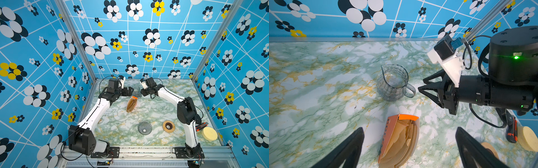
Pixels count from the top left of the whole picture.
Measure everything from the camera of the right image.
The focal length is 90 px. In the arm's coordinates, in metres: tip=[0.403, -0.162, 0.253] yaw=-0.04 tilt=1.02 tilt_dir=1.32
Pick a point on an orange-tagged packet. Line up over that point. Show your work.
Orange-tagged packet: pixel (400, 142)
Where the gripper would land: (383, 134)
Error right in the image ≈ 0.033 m
Error up in the image ≈ -0.017 m
Image right, in the arm's axes = (cos(yaw), sin(yaw)) = (cos(-0.04), sin(-0.04)) = (0.999, -0.040)
Image up, in the arm's axes = (-sin(yaw), cos(yaw)) = (0.040, 0.999)
Move = error right × image right + error up × image up = 0.033 × (0.999, -0.040) + (-0.017) × (0.040, 0.999) = (0.032, -0.018) m
New position = tip + move = (0.403, -0.162) + (0.032, -0.018) = (0.435, -0.180) m
Length of the move = √(0.032² + (-0.018)²) = 0.037 m
Lined up to begin with (within 0.02 m)? 0.037 ≥ 0.02, so no
